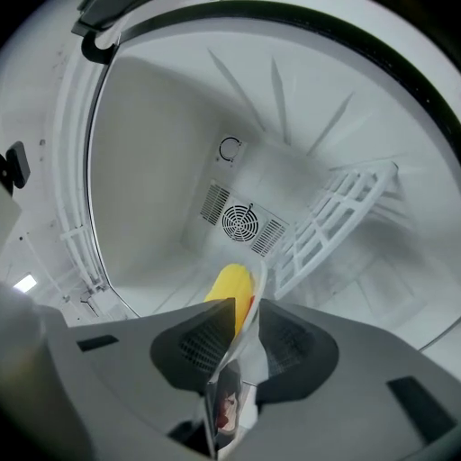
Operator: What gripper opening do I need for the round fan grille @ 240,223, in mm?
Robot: approximately 77 mm
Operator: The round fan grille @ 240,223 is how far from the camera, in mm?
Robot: approximately 283 mm
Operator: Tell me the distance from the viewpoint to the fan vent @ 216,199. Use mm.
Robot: approximately 283 mm
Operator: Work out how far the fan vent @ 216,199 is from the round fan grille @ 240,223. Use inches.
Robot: approximately 2.9 in
